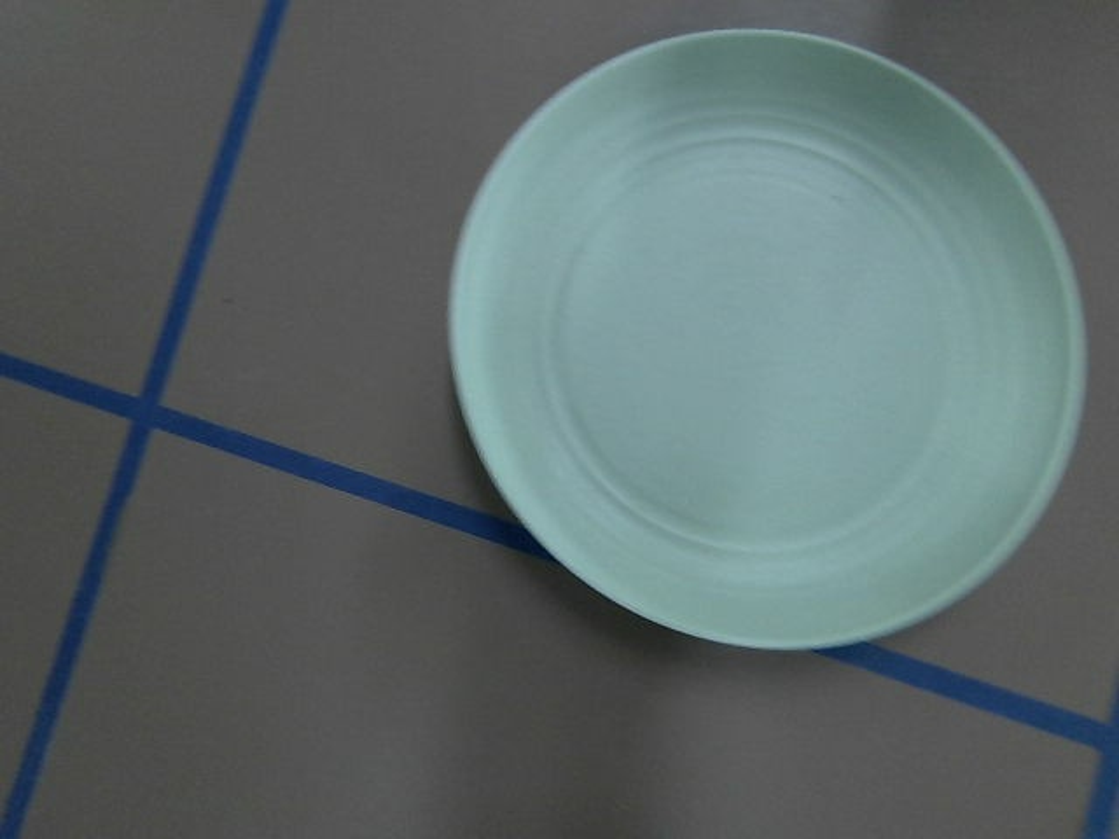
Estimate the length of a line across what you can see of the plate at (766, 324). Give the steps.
Real span ≈ 22.9 cm
Opposite edges: (451, 339), (1083, 339)
Span in the image = 1083 − 451 = 632 px
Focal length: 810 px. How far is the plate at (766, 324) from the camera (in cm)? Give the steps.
Depth = focal length × real span ÷ span in the image = 810 × 22.9 ÷ 632 = 29.3 cm
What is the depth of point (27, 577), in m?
0.35
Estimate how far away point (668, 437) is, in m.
0.32
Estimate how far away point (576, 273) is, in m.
0.33
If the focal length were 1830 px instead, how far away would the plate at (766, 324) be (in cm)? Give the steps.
Depth = focal length × real span ÷ span in the image = 1830 × 22.9 ÷ 632 = 66.3 cm
